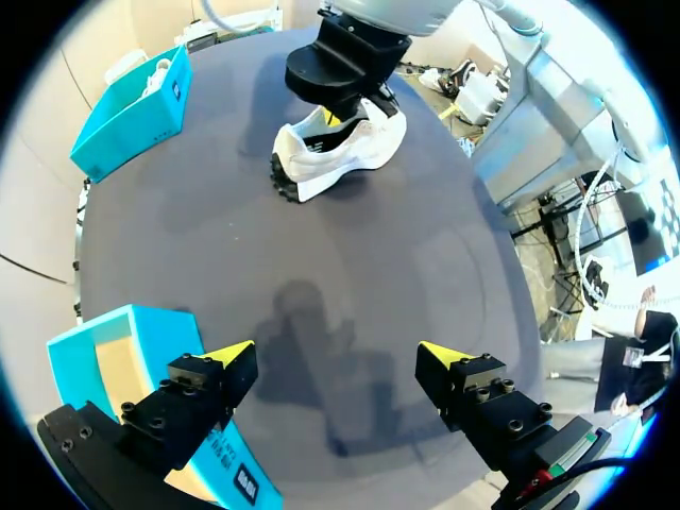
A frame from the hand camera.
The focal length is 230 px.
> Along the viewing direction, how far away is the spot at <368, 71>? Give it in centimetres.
~14.5cm.
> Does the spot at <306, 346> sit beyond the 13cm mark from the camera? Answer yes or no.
Yes.
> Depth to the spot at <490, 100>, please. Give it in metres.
~1.344m.
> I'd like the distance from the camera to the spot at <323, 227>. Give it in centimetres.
~34.5cm.
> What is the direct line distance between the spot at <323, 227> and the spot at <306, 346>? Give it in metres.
~0.179m.
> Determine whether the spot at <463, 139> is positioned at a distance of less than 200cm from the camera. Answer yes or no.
Yes.
